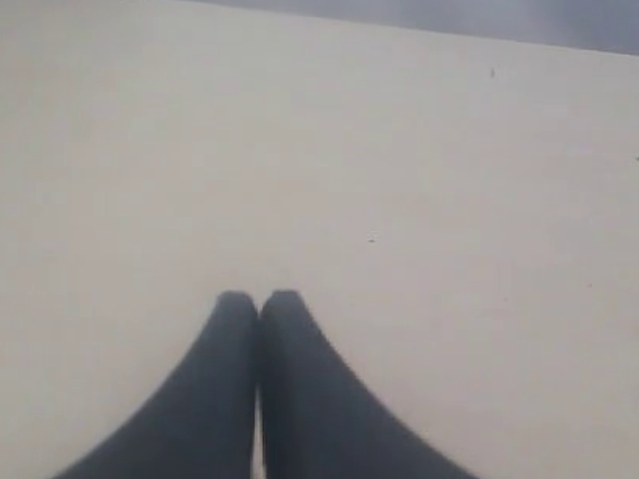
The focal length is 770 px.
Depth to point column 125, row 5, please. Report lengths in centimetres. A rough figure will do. I'd say 65 cm.
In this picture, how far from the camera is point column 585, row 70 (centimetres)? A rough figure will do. About 69 cm.
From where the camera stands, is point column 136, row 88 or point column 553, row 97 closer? Should be point column 136, row 88.
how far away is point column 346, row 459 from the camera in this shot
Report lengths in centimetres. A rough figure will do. I'd estimate 7 cm.
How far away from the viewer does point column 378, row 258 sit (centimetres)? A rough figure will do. Looks like 43 cm.
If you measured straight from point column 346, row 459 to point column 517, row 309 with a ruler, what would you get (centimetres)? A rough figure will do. About 36 cm, straight-line.
